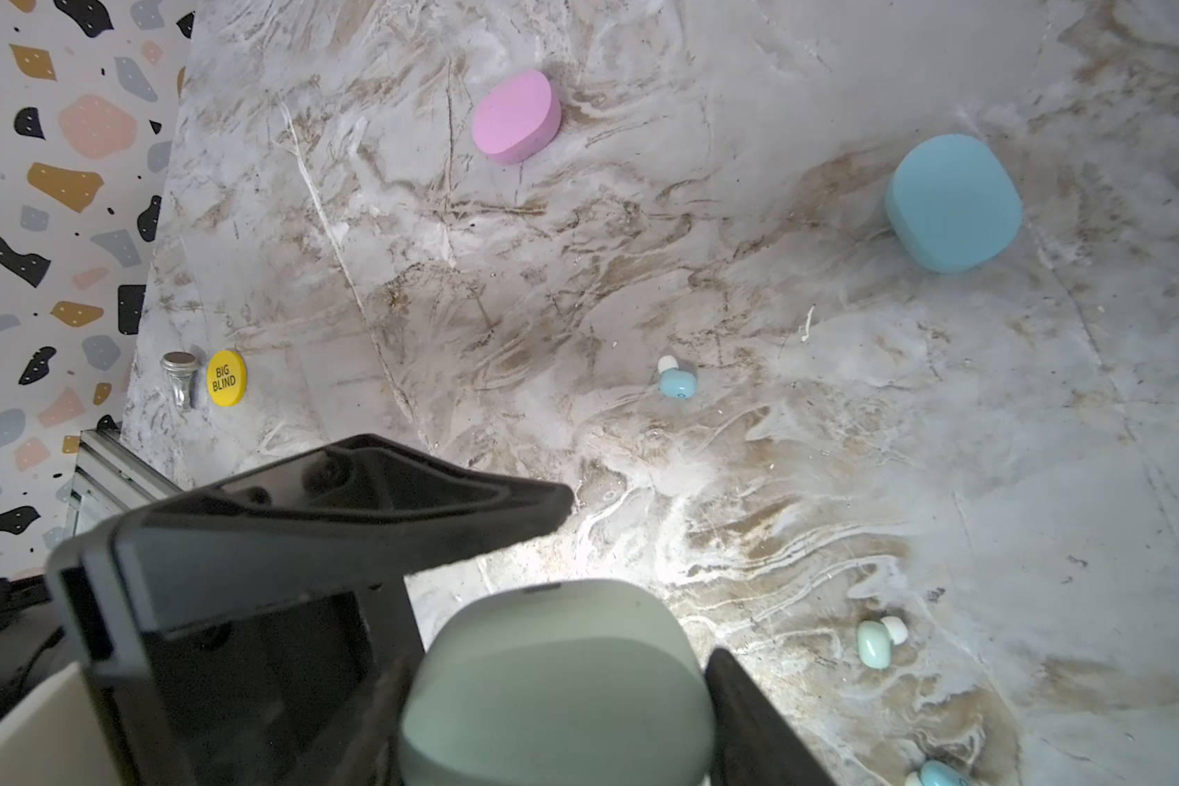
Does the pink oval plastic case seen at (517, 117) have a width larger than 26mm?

Yes

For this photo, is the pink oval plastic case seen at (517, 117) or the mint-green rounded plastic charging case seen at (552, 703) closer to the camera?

The mint-green rounded plastic charging case

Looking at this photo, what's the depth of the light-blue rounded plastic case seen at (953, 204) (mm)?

216mm

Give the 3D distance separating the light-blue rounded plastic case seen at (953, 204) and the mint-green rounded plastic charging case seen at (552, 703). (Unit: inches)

10.5in

